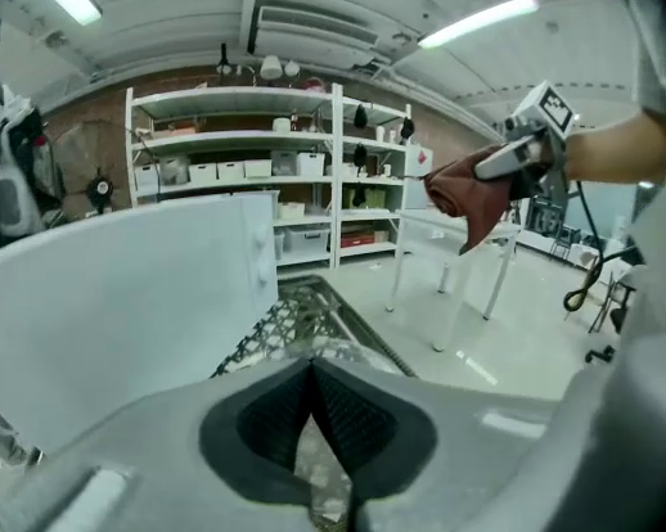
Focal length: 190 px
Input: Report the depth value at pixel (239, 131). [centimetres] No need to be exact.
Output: Around 137 cm.
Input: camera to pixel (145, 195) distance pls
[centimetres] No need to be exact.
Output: It's 123 cm away.
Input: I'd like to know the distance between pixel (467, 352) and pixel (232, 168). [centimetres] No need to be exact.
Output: Estimated: 231 cm.
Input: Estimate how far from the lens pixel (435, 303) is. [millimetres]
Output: 1652 mm.
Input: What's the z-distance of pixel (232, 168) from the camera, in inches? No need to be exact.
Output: It's roughly 58 in from the lens.
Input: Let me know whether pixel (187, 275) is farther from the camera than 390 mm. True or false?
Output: False.
